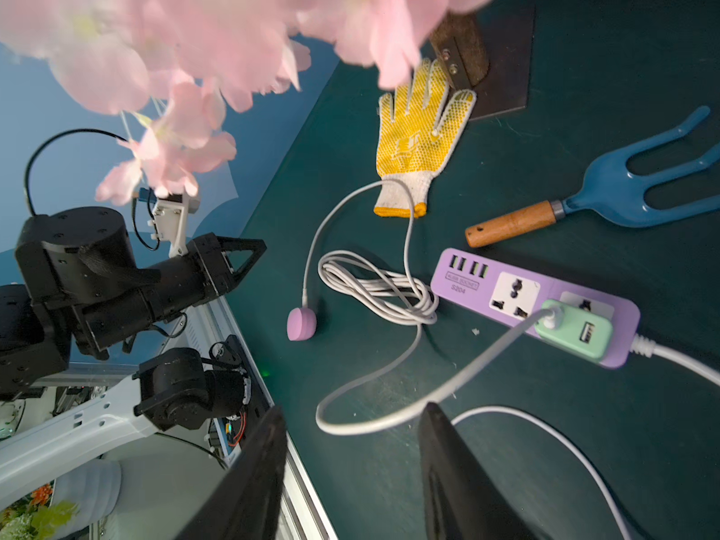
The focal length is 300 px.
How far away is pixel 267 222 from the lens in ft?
1.953

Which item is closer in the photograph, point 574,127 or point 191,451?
point 574,127

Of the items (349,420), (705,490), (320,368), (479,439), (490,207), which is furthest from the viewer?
(320,368)

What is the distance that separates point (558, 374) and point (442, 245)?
0.527ft

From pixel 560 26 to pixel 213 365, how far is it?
2.125 ft

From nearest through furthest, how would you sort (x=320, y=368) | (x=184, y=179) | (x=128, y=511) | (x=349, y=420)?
1. (x=184, y=179)
2. (x=349, y=420)
3. (x=320, y=368)
4. (x=128, y=511)

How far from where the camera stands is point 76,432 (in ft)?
1.140

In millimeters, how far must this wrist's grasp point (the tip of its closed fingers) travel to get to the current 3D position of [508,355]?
246

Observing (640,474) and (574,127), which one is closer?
(640,474)

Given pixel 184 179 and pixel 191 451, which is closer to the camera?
pixel 184 179

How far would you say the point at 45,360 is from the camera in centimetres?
24.4

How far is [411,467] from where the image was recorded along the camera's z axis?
0.324 m

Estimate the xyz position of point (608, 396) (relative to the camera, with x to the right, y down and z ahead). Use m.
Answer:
(0.193, 0.091, 0.251)

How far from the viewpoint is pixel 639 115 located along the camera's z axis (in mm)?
282

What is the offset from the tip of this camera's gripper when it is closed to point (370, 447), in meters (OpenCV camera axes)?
(0.014, 0.141, 0.257)

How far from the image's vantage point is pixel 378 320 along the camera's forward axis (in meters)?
0.389

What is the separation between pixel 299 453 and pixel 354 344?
155 millimetres

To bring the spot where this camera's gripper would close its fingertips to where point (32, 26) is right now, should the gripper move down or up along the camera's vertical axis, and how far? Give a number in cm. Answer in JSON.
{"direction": "up", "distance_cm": 10.6}

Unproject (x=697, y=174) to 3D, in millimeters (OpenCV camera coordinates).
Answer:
(270, -71, 251)

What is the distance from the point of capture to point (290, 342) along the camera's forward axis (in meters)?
0.472

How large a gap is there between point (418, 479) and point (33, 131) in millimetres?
666

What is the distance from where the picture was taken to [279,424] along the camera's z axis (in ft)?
0.289

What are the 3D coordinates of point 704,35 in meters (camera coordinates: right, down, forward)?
(0.304, -0.193, 0.269)

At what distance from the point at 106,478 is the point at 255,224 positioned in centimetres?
57.5

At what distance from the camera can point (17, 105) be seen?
1.281 feet

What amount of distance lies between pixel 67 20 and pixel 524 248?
342 mm

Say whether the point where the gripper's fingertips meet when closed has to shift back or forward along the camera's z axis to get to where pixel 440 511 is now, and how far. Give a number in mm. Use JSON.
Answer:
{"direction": "back", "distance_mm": 22}
